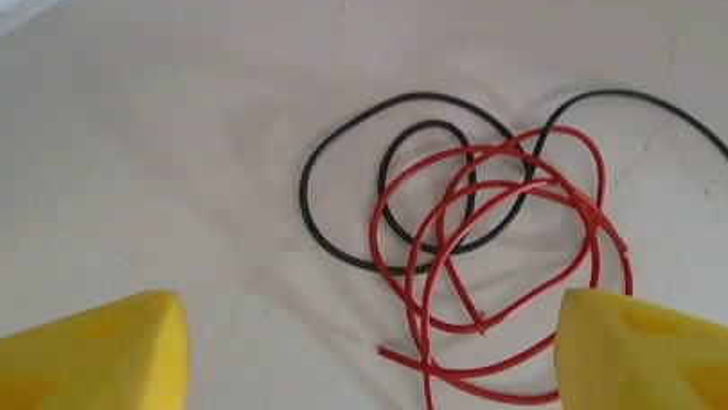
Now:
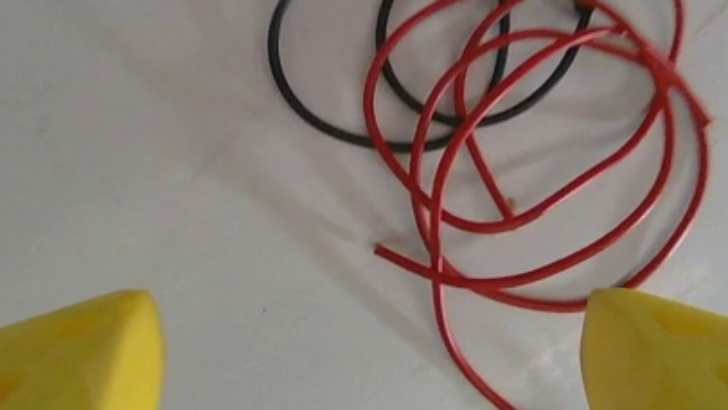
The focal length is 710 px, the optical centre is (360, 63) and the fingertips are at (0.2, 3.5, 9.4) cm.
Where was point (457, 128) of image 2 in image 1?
[438, 254]
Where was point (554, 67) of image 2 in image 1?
[509, 208]
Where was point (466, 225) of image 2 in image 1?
[447, 327]
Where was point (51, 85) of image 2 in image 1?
[139, 222]
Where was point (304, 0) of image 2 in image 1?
[326, 160]
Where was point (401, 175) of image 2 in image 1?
[398, 290]
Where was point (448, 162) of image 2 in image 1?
[432, 278]
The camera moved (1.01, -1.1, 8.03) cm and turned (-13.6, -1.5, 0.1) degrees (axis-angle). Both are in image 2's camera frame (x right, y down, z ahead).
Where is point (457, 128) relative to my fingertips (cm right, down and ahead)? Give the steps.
Same point in image 1: (438, 254)
Lens distortion: small
Corrected for the turn = (438, 254) rotated by (13.6, 1.5, -0.1) degrees = (454, 81)
Disparity in y = 81 − 128 = -47 px
Pixels from centre = 81 − 63 = 18 px
Depth = (focal length × move down − pixels from centre × move ahead) / disparity = (710 × (-1.1) − 18 × 8.03) / (-47) = (-781 − 144.54) / (-47) = -925.54 / (-47) = 19.7 cm
Right of the camera = (x − centre x) × depth / focal length = (457 − 360) × 19.7 / 710 = 2.7 cm
Down from the camera = (y − centre y) × depth / focal length = (128 − 63) × 19.7 / 710 = 1.8 cm
Offset = (right, down, depth) − fingertips = (2.7, 1.8, 19.7) − (0.2, 3.5, 9.4) = (2.5, -1.7, 10.3) cm
If I closed now, would that point be between the fingertips? no
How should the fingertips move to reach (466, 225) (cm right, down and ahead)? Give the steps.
Same point in image 1: (447, 327)
Lens distortion: small
Corrected for the turn = (447, 327) rotated by (13.6, 1.5, -0.1) degrees = (461, 148)
Disparity in y = 148 − 225 = -77 px
Pixels from centre = 148 − 63 = 85 px
Depth = (focal length × move down − pixels from centre × move ahead) / disparity = (710 × (-1.1) − 85 × 8.03) / (-77) = (-781 − 682.55) / (-77) = -1463.55 / (-77) = 19.0 cm
Right of the camera = (x − centre x) × depth / focal length = (466 − 360) × 19.0 / 710 = 2.8 cm
Down from the camera = (y − centre y) × depth / focal length = (225 − 63) × 19.0 / 710 = 4.3 cm
Offset = (right, down, depth) − fingertips = (2.8, 4.3, 19.0) − (0.2, 3.5, 9.4) = (2.6, 0.8, 9.6) cm
If I closed now, would that point be between the fingertips? no
